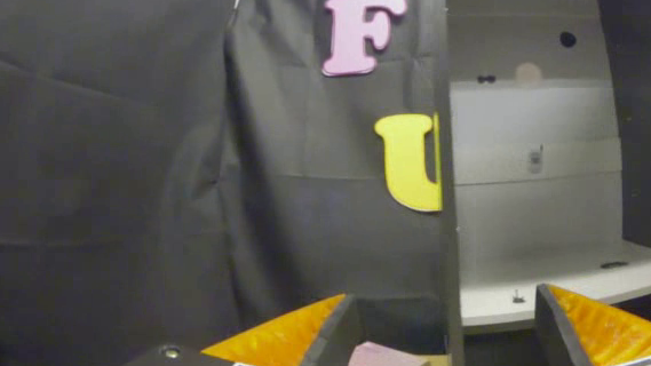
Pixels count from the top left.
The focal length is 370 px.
The point at 233,78 appears at a camera distance of 95.6 cm.
The point at 177,169 appears at a camera distance of 84.9 cm.
The point at 199,264 appears at a camera distance of 86.7 cm.
The point at 548,29 appears at a camera distance of 48.9 cm.
